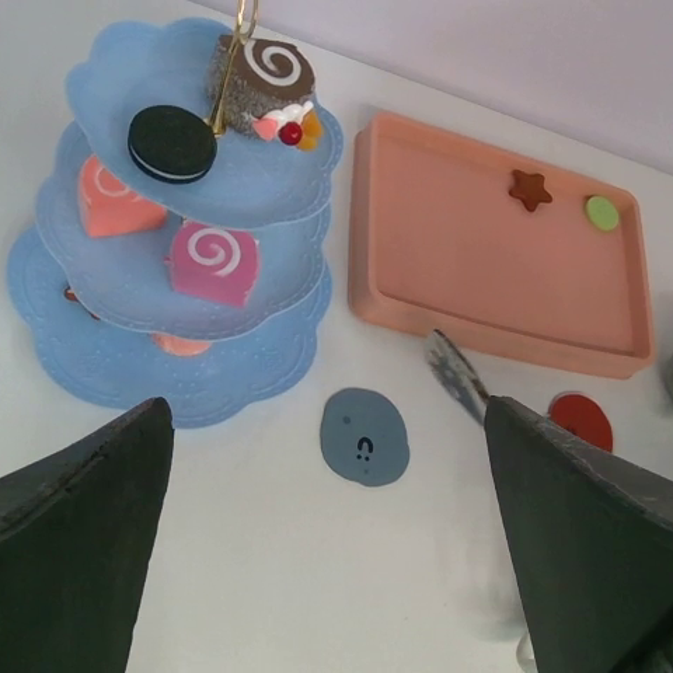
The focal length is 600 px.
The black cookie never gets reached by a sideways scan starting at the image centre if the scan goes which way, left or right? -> right
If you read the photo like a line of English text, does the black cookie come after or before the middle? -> before
